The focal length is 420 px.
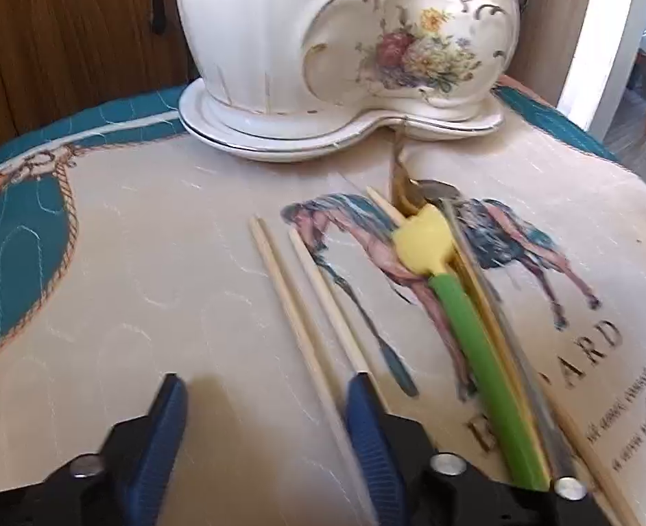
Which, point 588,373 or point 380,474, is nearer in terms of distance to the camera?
point 380,474

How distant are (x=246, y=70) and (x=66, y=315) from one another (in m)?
0.118

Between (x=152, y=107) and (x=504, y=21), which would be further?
(x=152, y=107)

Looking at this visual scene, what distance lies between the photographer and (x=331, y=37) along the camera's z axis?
144 millimetres

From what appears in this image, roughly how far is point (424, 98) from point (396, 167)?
4.2 centimetres

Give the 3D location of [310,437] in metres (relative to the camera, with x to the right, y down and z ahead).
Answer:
(-0.003, 0.052, 0.118)

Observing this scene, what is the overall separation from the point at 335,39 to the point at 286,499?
6.20 inches

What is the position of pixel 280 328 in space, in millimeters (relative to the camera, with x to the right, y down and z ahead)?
(-14, 22, 143)

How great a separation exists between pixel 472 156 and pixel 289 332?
155mm

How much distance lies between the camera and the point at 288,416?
122 millimetres

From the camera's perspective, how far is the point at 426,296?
15.9cm

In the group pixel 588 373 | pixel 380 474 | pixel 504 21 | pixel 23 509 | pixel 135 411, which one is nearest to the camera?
pixel 23 509

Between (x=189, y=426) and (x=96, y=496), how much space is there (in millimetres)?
53

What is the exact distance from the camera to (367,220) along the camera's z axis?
0.183 metres

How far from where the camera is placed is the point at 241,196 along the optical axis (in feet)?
0.608

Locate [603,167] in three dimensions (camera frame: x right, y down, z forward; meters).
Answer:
(0.203, -0.069, 0.249)

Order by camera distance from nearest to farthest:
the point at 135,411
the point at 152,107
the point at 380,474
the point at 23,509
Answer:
the point at 23,509 < the point at 380,474 < the point at 135,411 < the point at 152,107

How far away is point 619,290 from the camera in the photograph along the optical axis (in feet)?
0.566

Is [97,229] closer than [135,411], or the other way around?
[135,411]

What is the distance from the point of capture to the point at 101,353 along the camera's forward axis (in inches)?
4.96

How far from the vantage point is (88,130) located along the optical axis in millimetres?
207

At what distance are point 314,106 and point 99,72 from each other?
0.954 ft

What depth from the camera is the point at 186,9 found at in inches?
5.64
